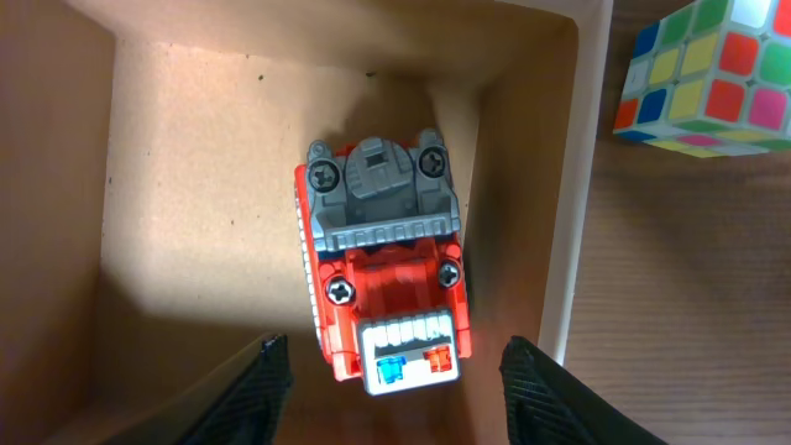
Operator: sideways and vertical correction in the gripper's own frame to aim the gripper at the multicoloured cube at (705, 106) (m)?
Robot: right 0.127 m and up 0.046 m
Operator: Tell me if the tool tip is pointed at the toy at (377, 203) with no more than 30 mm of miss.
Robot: yes
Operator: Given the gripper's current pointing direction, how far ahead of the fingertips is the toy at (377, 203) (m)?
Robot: 0.065 m
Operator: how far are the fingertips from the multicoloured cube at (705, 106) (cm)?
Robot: 16.6 cm
